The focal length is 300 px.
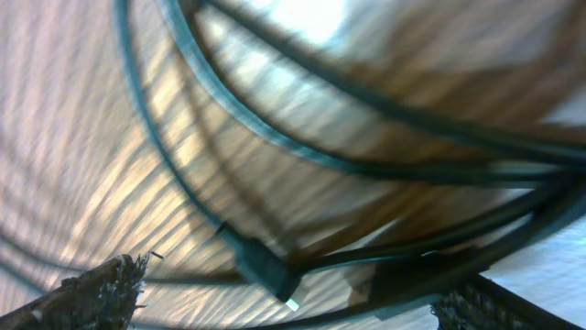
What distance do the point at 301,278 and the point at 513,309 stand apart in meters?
0.07

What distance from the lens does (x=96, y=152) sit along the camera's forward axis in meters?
0.12

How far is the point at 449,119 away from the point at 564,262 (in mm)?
53

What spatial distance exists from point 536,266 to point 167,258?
0.458ft

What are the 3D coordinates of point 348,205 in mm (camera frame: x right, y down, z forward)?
(19, 14, 97)

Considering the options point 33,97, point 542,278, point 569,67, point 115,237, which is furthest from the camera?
point 115,237

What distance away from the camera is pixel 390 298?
96 mm

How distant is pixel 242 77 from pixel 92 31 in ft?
0.19

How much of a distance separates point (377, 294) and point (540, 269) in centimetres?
4.8

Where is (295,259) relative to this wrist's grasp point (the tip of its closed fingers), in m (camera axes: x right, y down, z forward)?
(0.002, 0.002, 0.019)

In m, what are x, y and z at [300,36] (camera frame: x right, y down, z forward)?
(0.003, -0.035, 0.081)

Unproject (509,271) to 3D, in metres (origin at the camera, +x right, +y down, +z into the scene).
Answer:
(0.066, 0.033, 0.089)

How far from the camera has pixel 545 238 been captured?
8.2 centimetres

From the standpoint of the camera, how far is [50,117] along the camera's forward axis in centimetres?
12.4

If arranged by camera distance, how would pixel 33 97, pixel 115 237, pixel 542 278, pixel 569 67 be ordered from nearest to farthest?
1. pixel 569 67
2. pixel 542 278
3. pixel 33 97
4. pixel 115 237

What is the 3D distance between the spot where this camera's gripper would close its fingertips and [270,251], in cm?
2.2

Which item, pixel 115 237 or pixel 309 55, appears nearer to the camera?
pixel 309 55

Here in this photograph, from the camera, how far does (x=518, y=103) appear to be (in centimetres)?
7.2

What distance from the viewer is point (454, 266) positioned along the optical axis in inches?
3.38

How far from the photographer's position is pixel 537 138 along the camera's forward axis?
73mm

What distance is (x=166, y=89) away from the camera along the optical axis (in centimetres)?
10.1

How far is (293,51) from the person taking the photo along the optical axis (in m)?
0.08

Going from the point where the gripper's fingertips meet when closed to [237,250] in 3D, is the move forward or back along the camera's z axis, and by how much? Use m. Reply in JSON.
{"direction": "forward", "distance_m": 0.026}

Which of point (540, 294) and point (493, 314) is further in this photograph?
point (540, 294)

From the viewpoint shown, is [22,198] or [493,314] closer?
[493,314]

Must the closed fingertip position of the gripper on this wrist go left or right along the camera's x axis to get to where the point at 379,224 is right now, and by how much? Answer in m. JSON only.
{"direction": "right", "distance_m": 0.029}

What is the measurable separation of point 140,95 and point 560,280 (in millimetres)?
145
